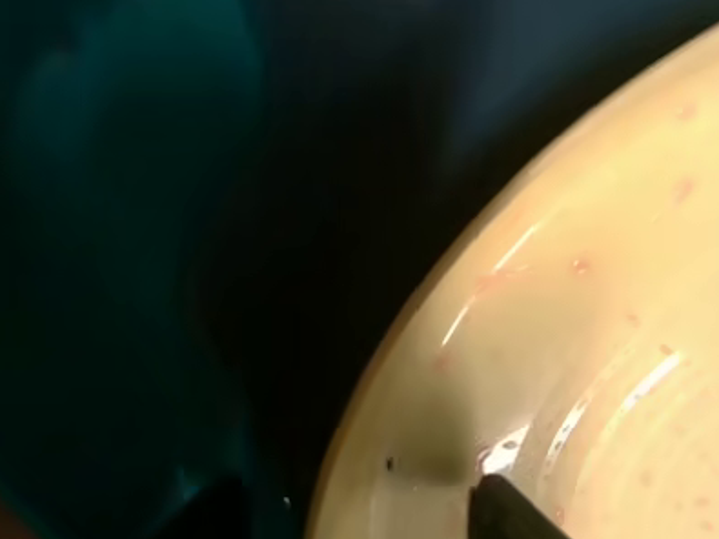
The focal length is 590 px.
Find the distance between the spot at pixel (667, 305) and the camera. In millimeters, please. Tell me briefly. The spot at pixel (667, 305) is at a depth of 95 mm.
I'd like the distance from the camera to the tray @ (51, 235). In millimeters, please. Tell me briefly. The z-distance from the camera to the tray @ (51, 235) is 83 mm.
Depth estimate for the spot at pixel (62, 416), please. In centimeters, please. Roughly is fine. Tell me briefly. In camera coordinates, the spot at pixel (62, 416) has a depth of 9 cm.
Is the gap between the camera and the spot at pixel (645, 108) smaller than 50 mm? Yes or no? no
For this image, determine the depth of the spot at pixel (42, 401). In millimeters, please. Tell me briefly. The camera sees the spot at pixel (42, 401) at a depth of 90 mm.
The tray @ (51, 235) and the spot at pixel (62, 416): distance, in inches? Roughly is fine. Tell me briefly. A string stretched from the tray @ (51, 235) to the spot at pixel (62, 416) would measure 1 in.
